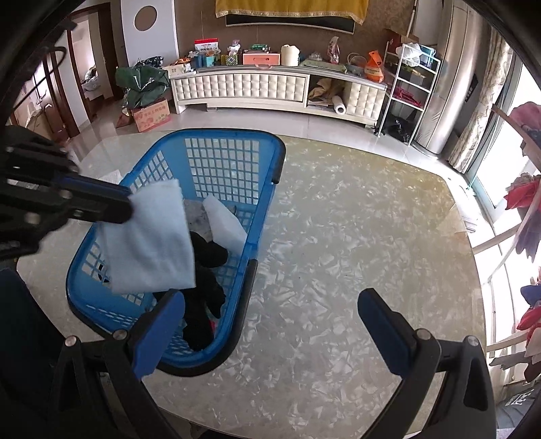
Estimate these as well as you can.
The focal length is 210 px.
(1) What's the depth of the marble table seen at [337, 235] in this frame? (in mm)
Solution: Around 314mm
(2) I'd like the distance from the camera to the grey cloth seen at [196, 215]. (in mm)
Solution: Around 309mm
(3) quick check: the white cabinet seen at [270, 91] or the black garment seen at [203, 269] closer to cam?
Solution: The black garment
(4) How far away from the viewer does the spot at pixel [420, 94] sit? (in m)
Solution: Around 1.027m
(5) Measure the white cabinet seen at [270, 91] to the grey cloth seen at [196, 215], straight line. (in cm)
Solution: Around 141.3cm
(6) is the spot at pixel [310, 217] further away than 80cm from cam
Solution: No
